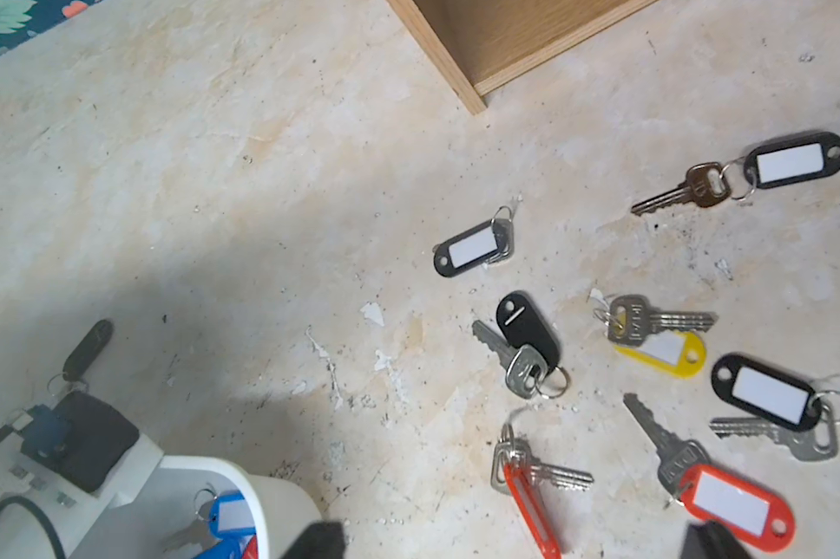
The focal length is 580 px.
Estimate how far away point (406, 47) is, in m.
0.431
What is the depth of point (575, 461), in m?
0.292
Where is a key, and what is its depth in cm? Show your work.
Position in the image: (704, 189)
Endpoints: (636, 202), (727, 180)
Size in pixels = √((727 - 636)² + (202 - 180)²) = 94 px
Actual size ≈ 4.9 cm
Distance from the camera = focal length × actual size / size in pixels = 580 × 4.9 / 94 = 30.2 cm
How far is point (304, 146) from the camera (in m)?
0.435
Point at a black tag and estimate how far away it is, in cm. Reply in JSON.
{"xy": [767, 392], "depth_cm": 27.0}
